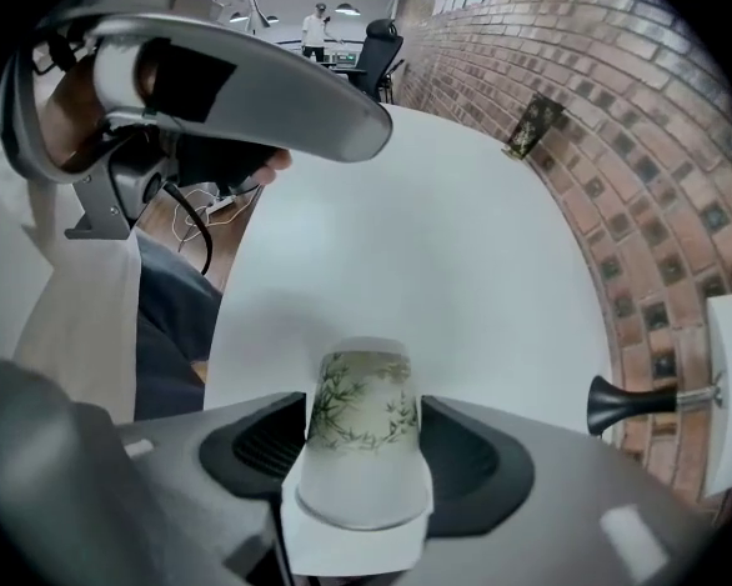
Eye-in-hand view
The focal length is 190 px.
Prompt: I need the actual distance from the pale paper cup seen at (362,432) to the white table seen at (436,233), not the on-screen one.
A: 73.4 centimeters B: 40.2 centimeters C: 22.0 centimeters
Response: C

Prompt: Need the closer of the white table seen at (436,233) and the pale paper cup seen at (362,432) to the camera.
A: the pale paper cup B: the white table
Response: A

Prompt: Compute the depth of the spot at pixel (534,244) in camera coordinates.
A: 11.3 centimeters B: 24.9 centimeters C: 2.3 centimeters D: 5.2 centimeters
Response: B

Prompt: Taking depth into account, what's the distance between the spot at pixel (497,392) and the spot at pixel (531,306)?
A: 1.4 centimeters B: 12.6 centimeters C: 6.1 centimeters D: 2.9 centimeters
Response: B

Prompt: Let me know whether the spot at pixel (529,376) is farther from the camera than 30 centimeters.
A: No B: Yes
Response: A

